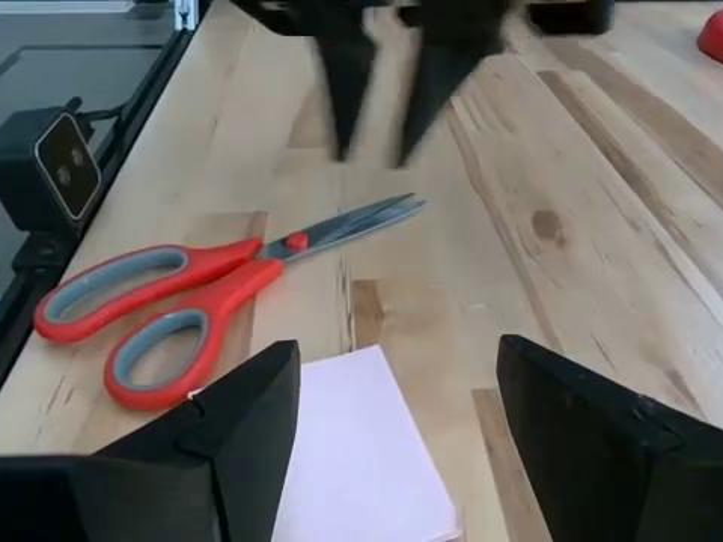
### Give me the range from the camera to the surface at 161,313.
Its depth is about 206 millimeters.

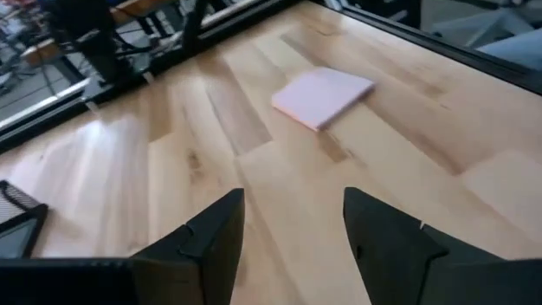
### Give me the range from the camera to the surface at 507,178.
Its depth is about 173 millimeters.

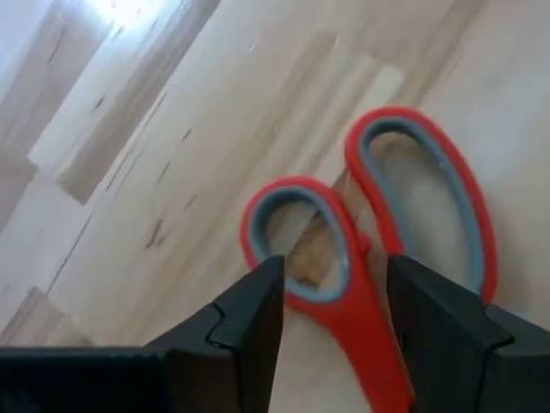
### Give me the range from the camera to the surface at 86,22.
Its depth is about 191 millimeters.

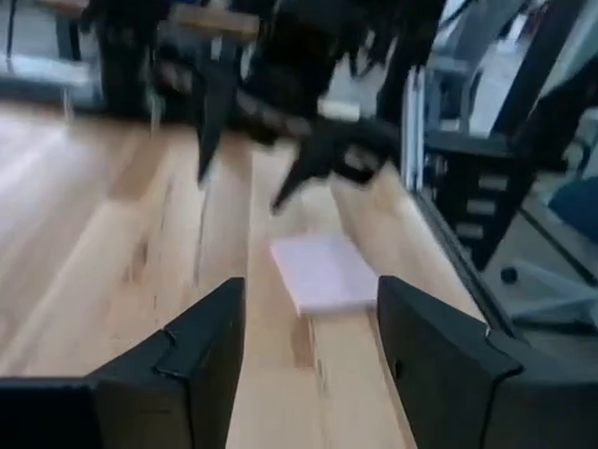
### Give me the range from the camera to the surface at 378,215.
Its depth is about 432 millimeters.

